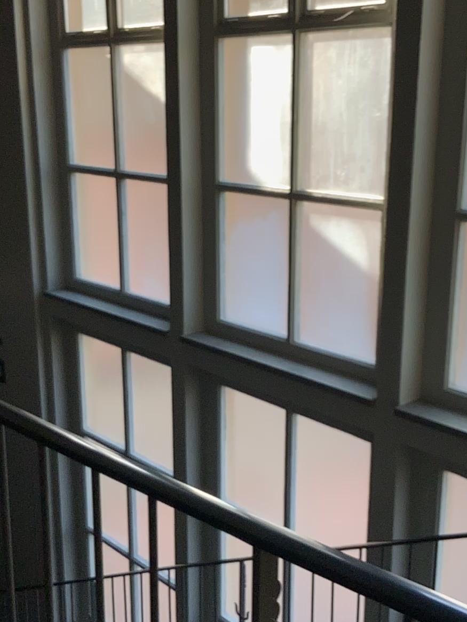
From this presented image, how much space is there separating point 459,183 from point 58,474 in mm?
2828

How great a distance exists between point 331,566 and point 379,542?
11.4ft

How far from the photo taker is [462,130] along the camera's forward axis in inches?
147

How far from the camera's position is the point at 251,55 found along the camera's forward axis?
481 centimetres

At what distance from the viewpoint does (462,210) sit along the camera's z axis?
3823 mm

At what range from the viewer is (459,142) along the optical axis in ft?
12.3

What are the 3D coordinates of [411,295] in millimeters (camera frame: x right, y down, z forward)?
(809, -73, 3921)

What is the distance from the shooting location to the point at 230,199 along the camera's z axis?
5.02 meters

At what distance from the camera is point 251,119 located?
16.1 ft

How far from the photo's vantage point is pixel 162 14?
4949 millimetres

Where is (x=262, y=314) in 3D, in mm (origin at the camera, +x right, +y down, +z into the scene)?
(171, 23, 4990)

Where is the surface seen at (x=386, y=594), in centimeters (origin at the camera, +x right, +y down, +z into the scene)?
(18, 34, 100)

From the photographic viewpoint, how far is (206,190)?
497 centimetres

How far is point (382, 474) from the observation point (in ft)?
13.8

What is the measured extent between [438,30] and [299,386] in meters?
1.94
